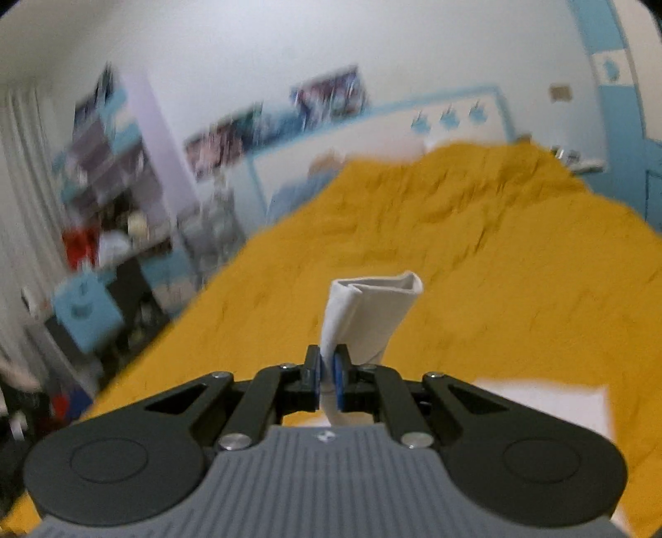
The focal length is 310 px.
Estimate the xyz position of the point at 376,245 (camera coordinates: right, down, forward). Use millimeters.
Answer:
(160, -109, 995)

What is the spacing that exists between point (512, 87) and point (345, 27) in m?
1.028

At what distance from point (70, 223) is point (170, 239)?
1407 millimetres

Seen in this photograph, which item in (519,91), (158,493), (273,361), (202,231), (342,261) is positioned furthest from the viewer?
(202,231)

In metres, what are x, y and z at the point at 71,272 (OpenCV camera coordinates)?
(-2.220, -0.060, 2.015)

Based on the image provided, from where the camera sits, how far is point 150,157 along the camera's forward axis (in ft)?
5.543

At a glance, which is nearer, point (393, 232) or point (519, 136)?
point (393, 232)

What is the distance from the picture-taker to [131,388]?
65.5 centimetres

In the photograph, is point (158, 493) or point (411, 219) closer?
point (158, 493)

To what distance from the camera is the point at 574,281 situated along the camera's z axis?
18.73 inches

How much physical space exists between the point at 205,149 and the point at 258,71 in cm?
64.8

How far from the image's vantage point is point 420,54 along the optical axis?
4.432 feet

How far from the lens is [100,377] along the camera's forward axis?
188.8 cm

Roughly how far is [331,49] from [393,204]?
3.519 feet

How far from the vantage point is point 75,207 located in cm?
208.5

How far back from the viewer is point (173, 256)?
1.816 m

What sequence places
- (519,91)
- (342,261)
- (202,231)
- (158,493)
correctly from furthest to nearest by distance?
(202,231) → (519,91) → (342,261) → (158,493)

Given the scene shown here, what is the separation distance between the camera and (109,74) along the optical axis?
1.527 metres

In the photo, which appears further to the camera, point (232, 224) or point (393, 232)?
point (232, 224)

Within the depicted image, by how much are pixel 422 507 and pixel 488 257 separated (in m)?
0.754

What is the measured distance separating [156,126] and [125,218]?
33.10 inches

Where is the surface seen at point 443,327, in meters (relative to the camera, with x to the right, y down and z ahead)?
(0.216, 0.090, 0.541)

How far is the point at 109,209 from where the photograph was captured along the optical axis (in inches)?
88.13
